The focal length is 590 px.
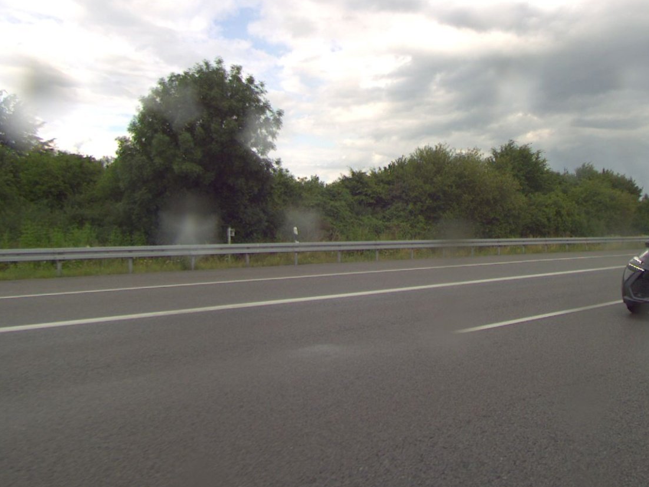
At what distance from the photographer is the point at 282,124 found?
1104 inches

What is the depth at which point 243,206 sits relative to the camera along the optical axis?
102ft

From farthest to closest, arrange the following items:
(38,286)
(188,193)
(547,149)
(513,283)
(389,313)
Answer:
(547,149) → (188,193) → (513,283) → (38,286) → (389,313)

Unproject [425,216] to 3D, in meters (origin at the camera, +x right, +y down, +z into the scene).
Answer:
(7.17, -1.86, 41.33)

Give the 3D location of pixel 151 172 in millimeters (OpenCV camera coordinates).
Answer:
(-7764, -3111, 26411)

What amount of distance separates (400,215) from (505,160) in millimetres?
10758

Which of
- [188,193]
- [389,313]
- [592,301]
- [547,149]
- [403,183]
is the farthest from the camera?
[547,149]

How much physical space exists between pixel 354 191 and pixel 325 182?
4034mm

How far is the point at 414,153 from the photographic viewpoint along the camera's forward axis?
44.6 metres

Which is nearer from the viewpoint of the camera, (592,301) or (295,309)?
(295,309)

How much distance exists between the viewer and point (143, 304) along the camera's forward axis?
10.1m

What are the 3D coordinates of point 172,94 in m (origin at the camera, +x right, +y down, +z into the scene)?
(-6.76, -6.37, 25.93)

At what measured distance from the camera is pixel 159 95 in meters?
27.1

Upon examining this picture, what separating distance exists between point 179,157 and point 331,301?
670 inches

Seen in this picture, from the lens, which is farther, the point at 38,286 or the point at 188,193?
the point at 188,193

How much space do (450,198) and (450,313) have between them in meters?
33.1

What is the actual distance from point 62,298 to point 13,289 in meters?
2.30

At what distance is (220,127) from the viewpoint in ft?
84.1

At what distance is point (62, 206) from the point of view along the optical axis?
109ft

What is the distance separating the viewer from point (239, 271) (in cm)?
1674

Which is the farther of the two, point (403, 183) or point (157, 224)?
point (403, 183)

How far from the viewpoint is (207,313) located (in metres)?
9.21

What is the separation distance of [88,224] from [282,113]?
1090cm
